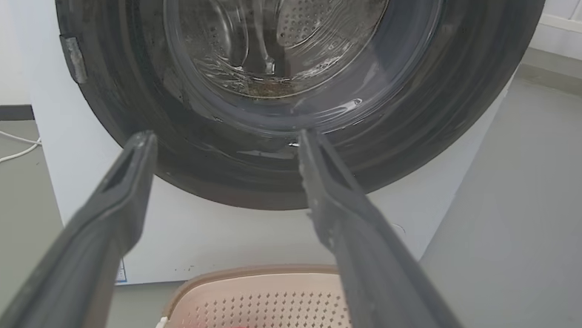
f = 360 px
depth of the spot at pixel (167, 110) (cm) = 40.7
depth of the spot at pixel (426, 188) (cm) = 62.8
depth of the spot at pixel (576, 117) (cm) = 135.7
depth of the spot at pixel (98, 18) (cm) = 31.4
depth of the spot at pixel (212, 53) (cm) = 45.0
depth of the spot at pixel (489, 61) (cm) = 44.3
